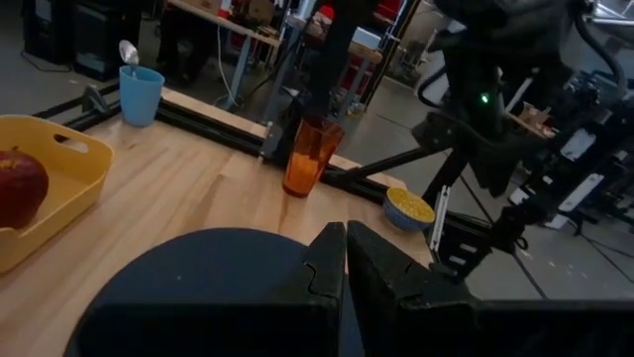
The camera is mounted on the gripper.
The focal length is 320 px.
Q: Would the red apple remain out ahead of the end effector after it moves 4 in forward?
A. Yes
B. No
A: A
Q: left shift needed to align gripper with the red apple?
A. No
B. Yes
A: B
